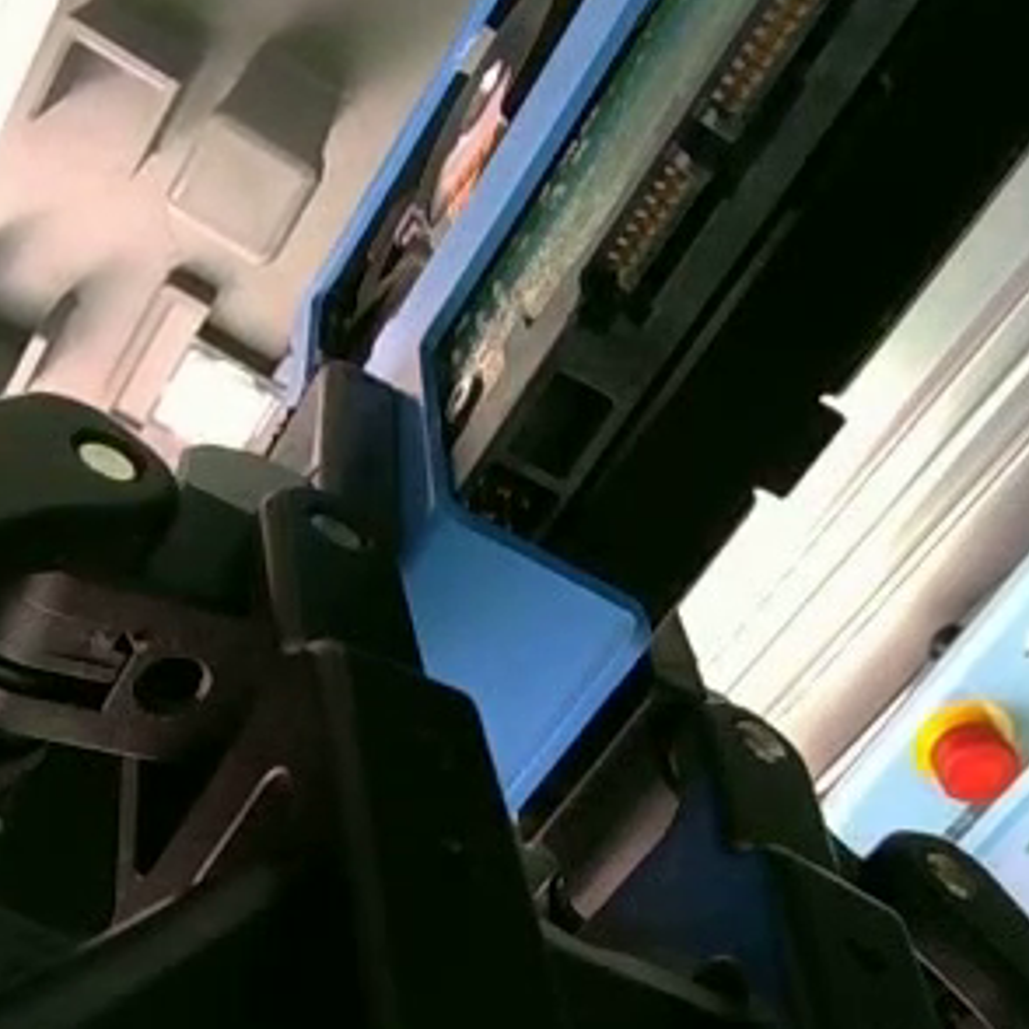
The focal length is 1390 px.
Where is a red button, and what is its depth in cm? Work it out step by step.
Location: (974, 761)
Edge pixels: (945, 790), (1004, 731)
Apparent size = √((1004 − 945)² + (790 − 731)²) = 83 px
Actual size ≈ 3.0 cm
Depth = focal length × actual size ÷ apparent size = 1390 × 3.0 ÷ 83 = 50.2 cm
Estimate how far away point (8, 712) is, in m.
0.10
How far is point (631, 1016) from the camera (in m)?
0.09
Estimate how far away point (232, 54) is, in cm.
43.6
